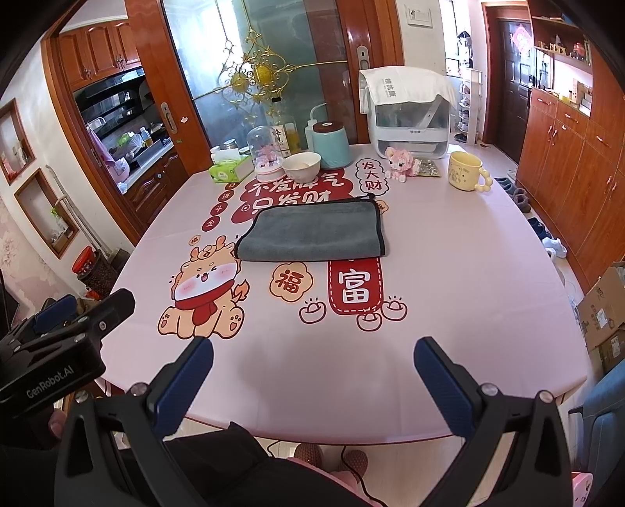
Checking: how far is the spot at pixel (351, 289) from my camera right now? Round it. Tell me briefly.
=> It's roughly 16 in from the lens.
Relative to the spot at pixel (346, 336), how far back does the spot at pixel (125, 273) sit? Round it. Tell me briefly.
=> The spot at pixel (125, 273) is farther by 8 in.
The spot at pixel (134, 174) further away than the spot at pixel (507, 219)? Yes or no?
=> yes
distance camera the spot at pixel (197, 316)
Round it. Tell me briefly.
=> 17 in from the camera.
